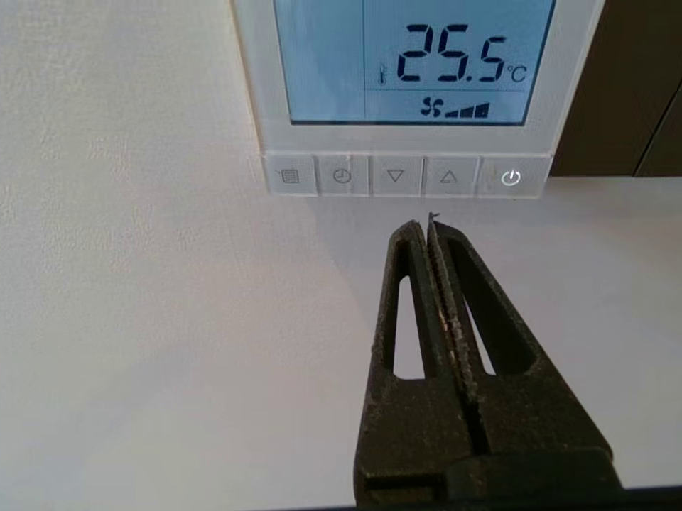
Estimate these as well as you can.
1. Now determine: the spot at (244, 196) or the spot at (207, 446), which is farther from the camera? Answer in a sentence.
My answer is the spot at (207, 446).
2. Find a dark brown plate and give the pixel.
(678, 84)
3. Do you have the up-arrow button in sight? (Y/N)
Y
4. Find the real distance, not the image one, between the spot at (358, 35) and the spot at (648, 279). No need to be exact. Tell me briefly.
~170 mm
